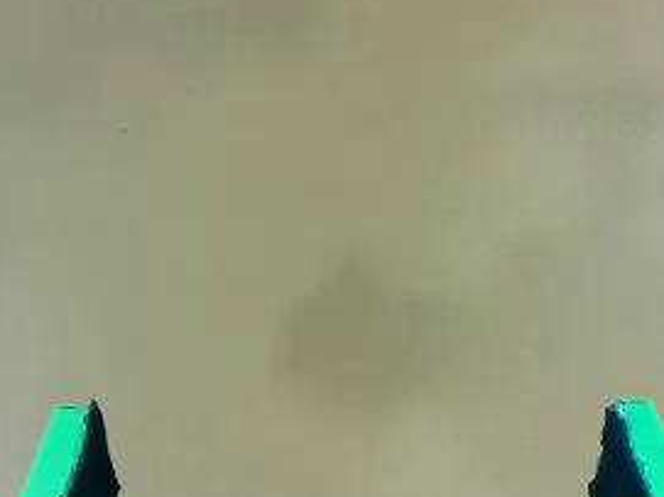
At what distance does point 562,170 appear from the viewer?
316 mm

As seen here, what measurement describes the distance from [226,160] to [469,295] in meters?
0.10

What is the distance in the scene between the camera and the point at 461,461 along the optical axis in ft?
1.00

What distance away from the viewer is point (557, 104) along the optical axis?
318 mm

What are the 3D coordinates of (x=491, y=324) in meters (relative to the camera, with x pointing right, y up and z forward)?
(0.056, -0.027, 0.309)

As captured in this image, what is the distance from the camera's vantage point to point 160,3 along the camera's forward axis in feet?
0.99

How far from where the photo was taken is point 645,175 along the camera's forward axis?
32.1 centimetres

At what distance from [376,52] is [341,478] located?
0.15m

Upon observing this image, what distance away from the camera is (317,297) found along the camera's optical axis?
30.1 cm

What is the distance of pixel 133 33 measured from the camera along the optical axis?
0.30 meters

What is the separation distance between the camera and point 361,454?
0.30 m

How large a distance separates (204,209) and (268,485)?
0.316ft

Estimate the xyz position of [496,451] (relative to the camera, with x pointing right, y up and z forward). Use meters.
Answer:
(0.058, -0.073, 0.306)

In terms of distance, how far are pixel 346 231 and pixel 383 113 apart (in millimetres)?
44

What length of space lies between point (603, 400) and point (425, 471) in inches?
2.82

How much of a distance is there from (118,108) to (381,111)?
92mm

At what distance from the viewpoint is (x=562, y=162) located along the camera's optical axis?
12.47 inches

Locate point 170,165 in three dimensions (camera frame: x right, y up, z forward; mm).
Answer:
(-55, 28, 298)
